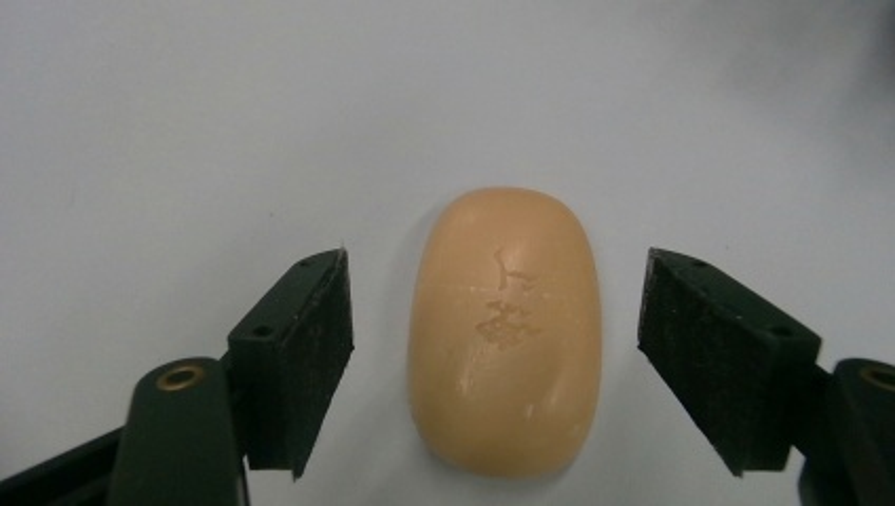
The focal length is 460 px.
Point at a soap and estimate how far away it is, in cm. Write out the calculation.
Position in the image: (505, 334)
Edges: (504, 188), (504, 475)
Size in the image = 475 - 188 = 287 px
True size ≈ 8.8 cm
Distance = focal length × true size / size in the image = 460 × 8.8 / 287 = 14.1 cm
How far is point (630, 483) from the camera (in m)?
0.134
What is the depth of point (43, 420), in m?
0.144
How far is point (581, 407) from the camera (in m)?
0.125
